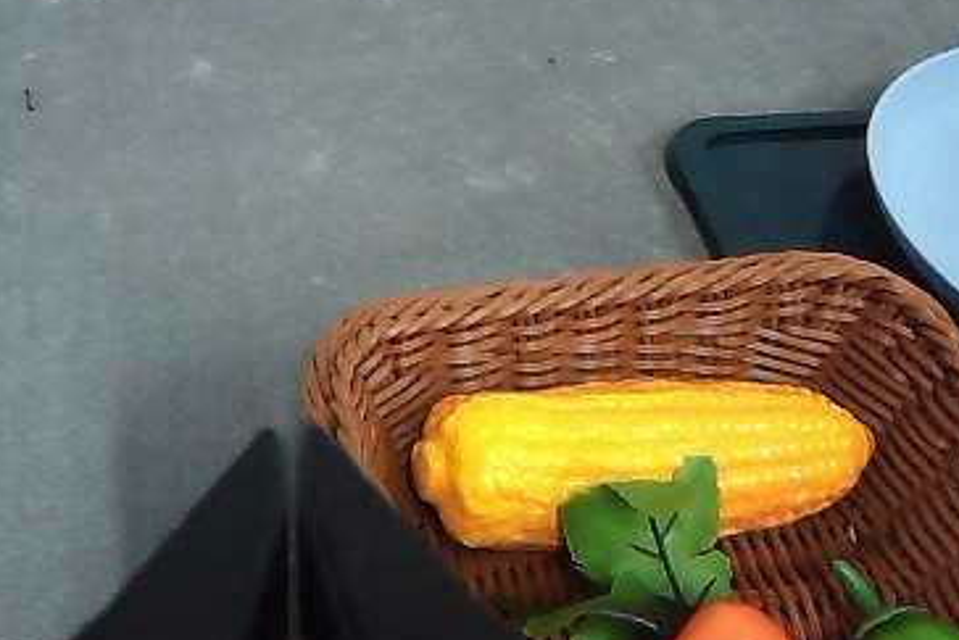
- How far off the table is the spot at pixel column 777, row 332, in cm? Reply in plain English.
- Relative to the table, the height of the spot at pixel column 777, row 332 is 4.5cm.
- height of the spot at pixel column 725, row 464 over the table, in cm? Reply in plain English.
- Measured up from the table, the spot at pixel column 725, row 464 is at 5.3cm.
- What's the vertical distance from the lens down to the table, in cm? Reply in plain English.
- The lens's height over the table is 34.3cm.
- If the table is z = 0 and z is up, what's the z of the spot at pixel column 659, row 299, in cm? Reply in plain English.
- Relative to the table, the height of the spot at pixel column 659, row 299 is 6.2cm.
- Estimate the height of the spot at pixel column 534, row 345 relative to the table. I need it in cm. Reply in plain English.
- The spot at pixel column 534, row 345 is 5.2cm above the table.
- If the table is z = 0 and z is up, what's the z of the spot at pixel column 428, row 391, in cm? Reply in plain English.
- Measured up from the table, the spot at pixel column 428, row 391 is at 4.3cm.
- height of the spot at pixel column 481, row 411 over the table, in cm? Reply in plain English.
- Relative to the table, the height of the spot at pixel column 481, row 411 is 6.4cm.
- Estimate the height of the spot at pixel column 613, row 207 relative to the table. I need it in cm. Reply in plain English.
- The spot at pixel column 613, row 207 is 0.0cm above the table.
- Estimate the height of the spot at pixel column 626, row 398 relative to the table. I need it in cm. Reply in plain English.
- Measured up from the table, the spot at pixel column 626, row 398 is at 6.1cm.
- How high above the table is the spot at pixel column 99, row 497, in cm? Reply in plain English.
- Measured up from the table, the spot at pixel column 99, row 497 is at 0.0cm.
